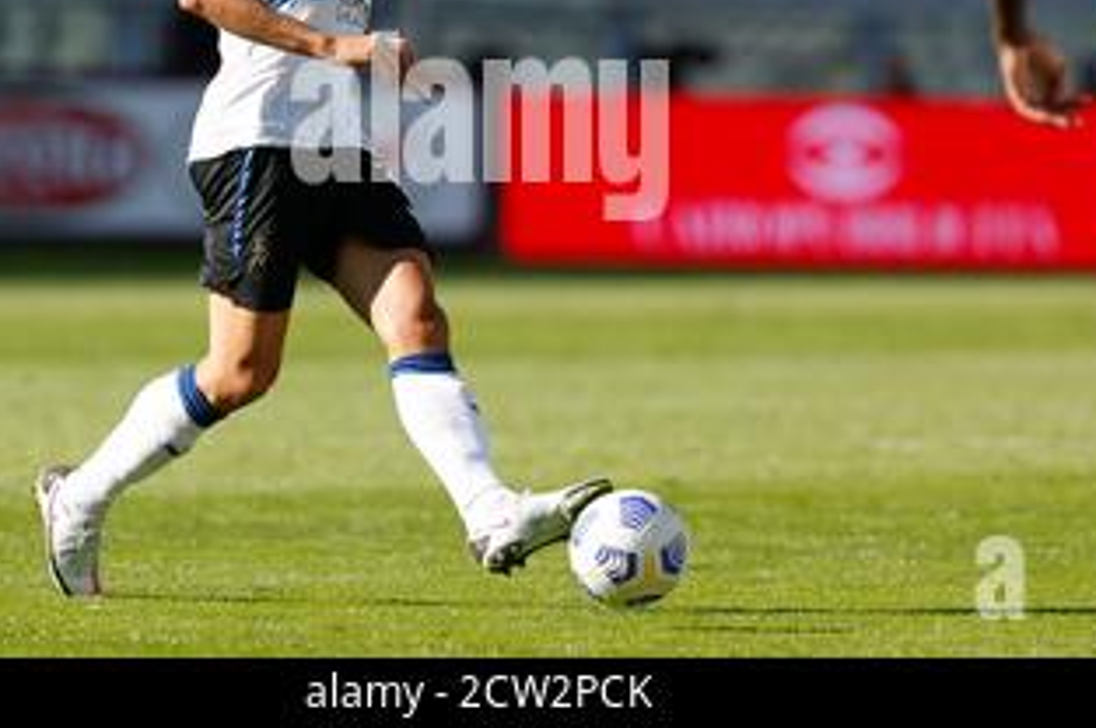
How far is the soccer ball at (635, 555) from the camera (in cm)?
1751.6
